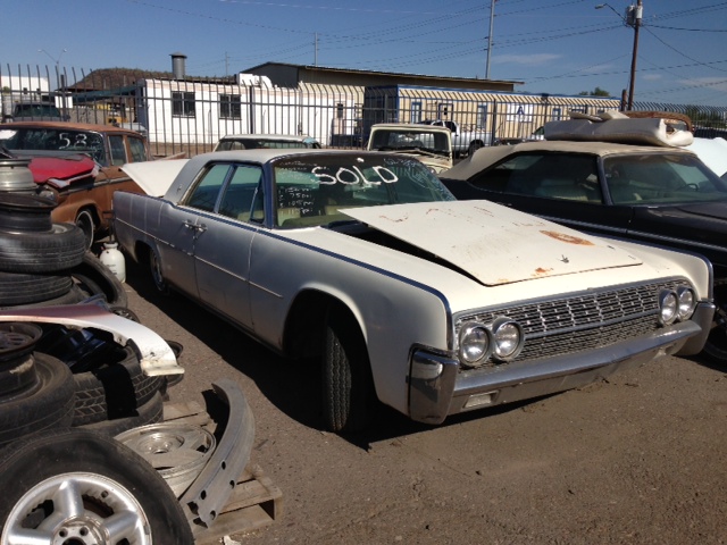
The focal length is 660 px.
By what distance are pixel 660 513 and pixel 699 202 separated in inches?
138

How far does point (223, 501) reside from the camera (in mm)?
2711

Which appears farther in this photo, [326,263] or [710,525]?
[326,263]

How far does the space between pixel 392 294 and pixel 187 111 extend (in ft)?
77.0

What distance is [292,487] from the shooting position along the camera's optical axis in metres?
3.17

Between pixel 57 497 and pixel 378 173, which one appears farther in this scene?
pixel 378 173

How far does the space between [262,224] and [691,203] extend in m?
3.69

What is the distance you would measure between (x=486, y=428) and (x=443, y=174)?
4227mm

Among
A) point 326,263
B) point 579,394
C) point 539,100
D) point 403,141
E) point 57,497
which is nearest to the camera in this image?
point 57,497

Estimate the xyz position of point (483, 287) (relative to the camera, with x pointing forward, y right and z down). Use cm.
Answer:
(314, 57, 7)

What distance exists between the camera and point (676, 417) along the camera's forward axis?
405 centimetres

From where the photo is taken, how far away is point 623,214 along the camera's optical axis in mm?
5469

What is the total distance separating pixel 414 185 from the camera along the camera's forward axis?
16.1 feet

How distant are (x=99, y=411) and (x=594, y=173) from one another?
455 centimetres

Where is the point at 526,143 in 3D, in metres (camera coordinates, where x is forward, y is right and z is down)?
(6.59, 1.62, -1.28)

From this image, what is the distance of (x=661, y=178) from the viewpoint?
595 cm

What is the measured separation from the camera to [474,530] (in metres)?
2.85

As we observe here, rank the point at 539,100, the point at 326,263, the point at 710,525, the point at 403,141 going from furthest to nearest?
the point at 539,100, the point at 403,141, the point at 326,263, the point at 710,525

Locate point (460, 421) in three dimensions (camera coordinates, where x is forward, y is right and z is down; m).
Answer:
(3.88, 0.57, 0.87)

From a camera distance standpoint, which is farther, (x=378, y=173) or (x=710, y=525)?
(x=378, y=173)

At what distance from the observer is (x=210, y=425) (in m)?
3.67

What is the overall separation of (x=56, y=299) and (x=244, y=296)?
118 cm

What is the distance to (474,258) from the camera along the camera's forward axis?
3389mm
